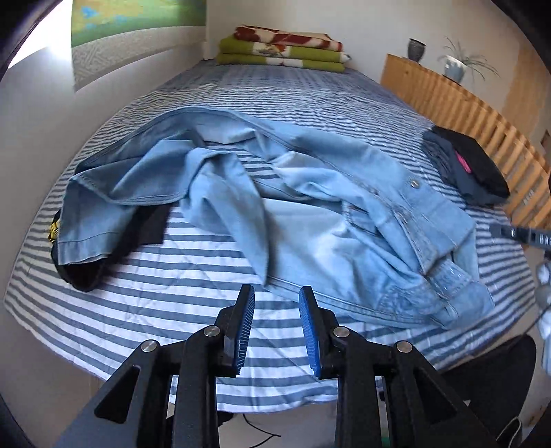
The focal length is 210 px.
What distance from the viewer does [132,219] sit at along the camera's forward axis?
272 millimetres

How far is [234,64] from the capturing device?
3.399 feet

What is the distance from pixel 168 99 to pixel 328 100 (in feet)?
1.917

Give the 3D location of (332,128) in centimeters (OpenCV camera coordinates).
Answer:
(14.4, -26.8, 47.3)

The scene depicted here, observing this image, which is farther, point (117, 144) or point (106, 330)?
point (117, 144)

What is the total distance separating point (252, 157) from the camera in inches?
14.42

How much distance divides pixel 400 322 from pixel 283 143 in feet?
1.061

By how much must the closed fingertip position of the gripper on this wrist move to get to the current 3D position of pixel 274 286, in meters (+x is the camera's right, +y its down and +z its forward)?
(0.000, 0.028, 0.120)

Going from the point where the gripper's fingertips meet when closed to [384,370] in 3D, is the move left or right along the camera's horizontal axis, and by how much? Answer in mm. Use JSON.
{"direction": "right", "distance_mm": 42}

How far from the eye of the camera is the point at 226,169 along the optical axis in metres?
0.276

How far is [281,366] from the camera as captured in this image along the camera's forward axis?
0.648 feet

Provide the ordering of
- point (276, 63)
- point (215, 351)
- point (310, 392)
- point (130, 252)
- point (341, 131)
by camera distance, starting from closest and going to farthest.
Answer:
point (215, 351), point (310, 392), point (130, 252), point (341, 131), point (276, 63)

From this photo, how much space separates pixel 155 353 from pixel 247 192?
0.745 ft

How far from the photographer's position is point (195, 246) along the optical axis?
0.894ft

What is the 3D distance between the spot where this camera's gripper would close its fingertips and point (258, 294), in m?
0.121

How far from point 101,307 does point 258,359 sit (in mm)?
226

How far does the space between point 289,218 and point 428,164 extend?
1.519 feet

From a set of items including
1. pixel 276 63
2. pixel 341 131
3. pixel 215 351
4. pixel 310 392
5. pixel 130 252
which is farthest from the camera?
pixel 276 63

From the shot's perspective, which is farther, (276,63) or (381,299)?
(276,63)

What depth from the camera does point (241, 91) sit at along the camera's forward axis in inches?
24.40

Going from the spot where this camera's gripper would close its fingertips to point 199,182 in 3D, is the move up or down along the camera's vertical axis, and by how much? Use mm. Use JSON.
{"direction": "up", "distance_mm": 102}

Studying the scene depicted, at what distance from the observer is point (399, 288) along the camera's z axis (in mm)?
238

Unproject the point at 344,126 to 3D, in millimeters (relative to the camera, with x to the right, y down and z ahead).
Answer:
(184, -289, 492)

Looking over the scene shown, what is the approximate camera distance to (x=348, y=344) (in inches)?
2.72

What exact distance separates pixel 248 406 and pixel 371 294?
202mm

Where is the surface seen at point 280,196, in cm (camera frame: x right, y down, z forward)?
(0.8, -5.8, 31.8)
